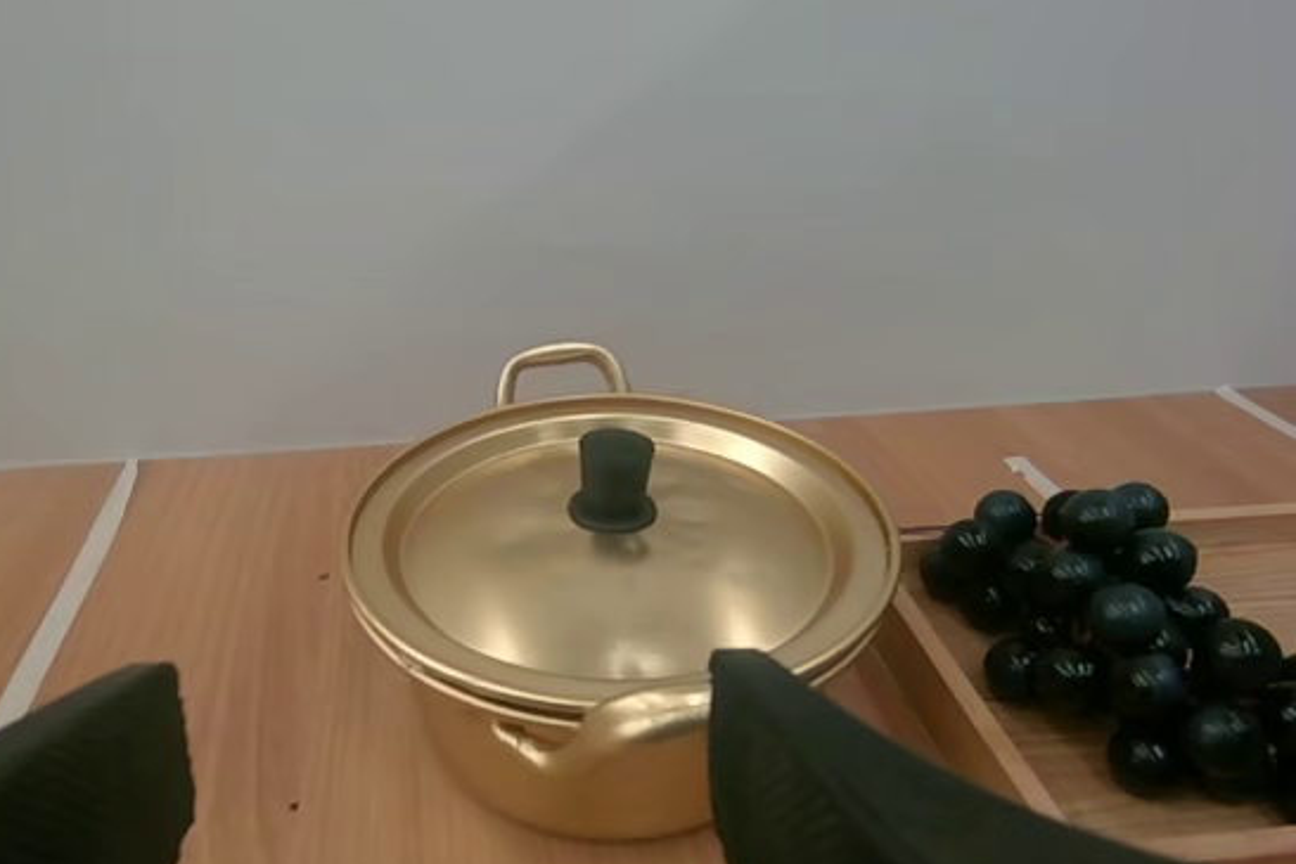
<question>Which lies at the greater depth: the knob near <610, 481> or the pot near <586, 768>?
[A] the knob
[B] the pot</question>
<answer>A</answer>
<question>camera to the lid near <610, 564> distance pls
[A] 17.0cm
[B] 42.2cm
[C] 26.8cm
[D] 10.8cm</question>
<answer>C</answer>
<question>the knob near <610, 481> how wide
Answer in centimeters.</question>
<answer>2.1cm</answer>
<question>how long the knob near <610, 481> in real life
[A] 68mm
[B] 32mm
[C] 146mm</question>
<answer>B</answer>
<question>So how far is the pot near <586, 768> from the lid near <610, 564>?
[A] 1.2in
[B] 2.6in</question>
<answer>B</answer>
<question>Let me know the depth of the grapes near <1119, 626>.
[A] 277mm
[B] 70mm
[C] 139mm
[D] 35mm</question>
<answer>A</answer>
